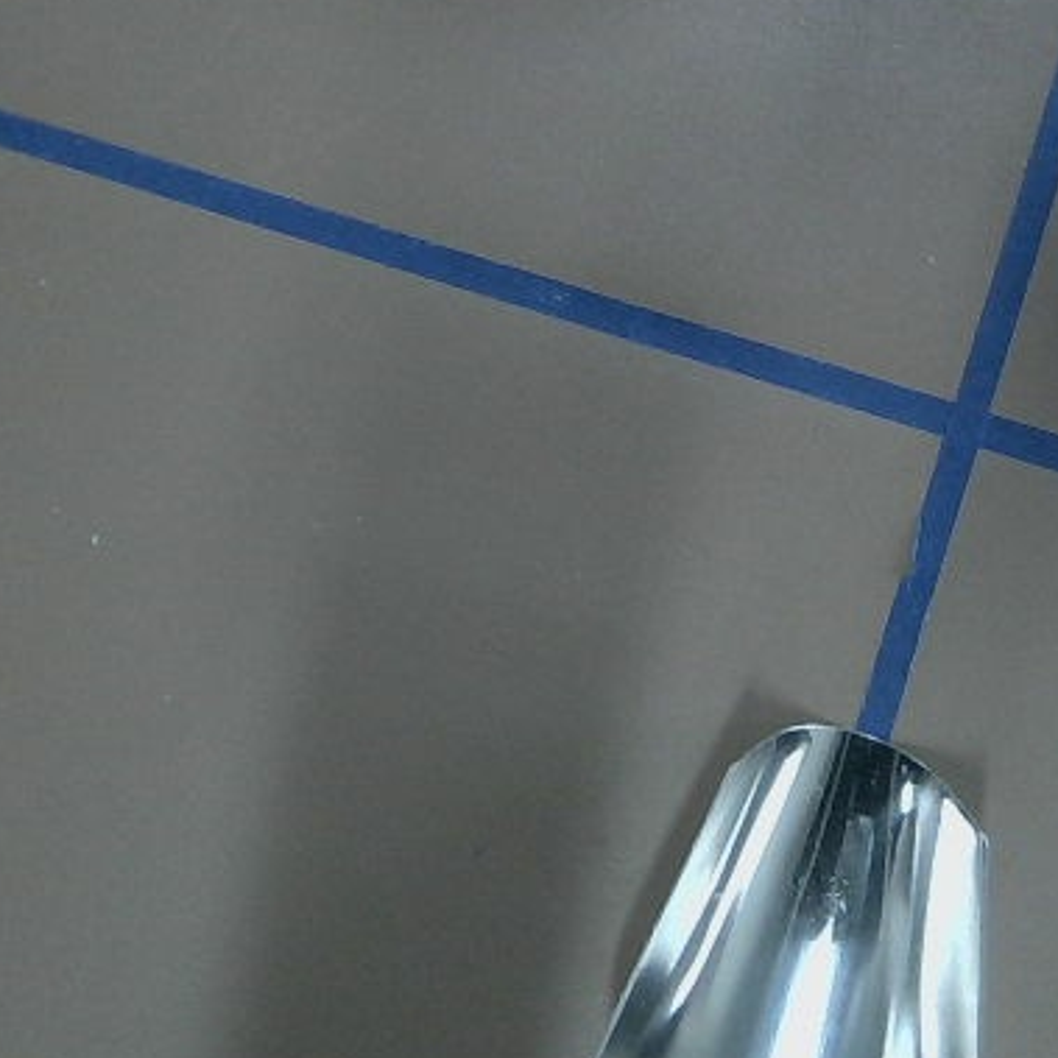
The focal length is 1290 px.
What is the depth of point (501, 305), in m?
0.36
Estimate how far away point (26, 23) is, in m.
0.36
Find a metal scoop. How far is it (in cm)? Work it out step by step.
Position in the image: (810, 964)
Endpoints: (662, 911), (981, 911)
Size in the image = 981 − 662 = 319 px
Physical size ≈ 8.2 cm
Depth = focal length × physical size ÷ size in the image = 1290 × 8.2 ÷ 319 = 33.2 cm
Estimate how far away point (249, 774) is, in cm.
35.0
